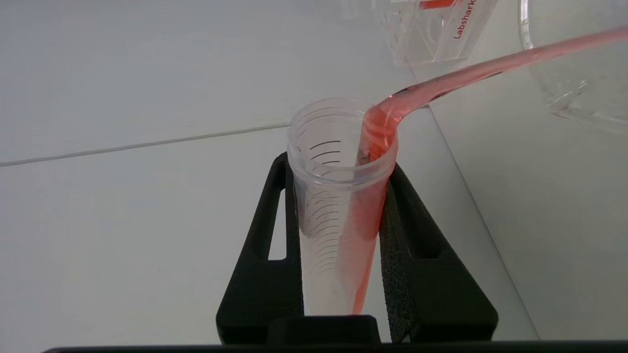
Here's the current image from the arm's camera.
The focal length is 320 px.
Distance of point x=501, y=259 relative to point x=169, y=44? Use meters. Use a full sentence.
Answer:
Point x=501, y=259 lies at a distance from point x=169, y=44 of about 0.501 metres.
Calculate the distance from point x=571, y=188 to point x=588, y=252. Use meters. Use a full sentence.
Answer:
The segment joining point x=571, y=188 and point x=588, y=252 has a length of 0.048 metres.
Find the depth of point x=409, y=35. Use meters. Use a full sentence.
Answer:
Seen from the camera, point x=409, y=35 lies at a depth of 0.277 metres.
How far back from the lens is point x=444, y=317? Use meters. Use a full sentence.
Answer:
As far as I can tell, point x=444, y=317 is 0.063 metres from the camera.
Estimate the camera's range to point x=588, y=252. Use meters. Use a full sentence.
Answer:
Relative to the camera, point x=588, y=252 sits at a depth of 0.232 metres.
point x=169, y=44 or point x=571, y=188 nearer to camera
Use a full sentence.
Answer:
Measured from the camera, the closer of point x=169, y=44 and point x=571, y=188 is point x=571, y=188.
